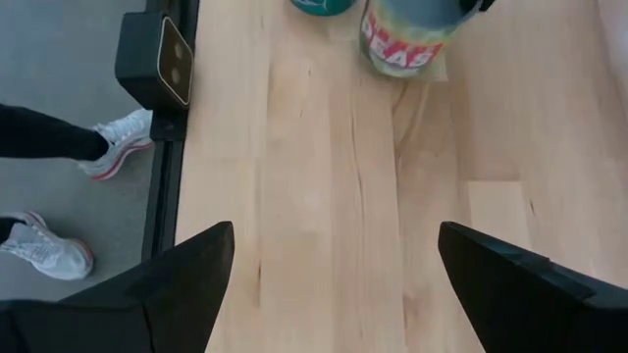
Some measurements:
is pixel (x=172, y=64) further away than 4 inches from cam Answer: Yes.
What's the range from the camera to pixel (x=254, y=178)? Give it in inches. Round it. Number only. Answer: 9
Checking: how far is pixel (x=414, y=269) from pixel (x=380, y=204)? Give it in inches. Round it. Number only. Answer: 2
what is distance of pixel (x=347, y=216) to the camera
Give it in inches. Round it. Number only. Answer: 9
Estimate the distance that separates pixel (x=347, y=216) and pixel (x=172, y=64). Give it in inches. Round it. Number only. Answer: 6
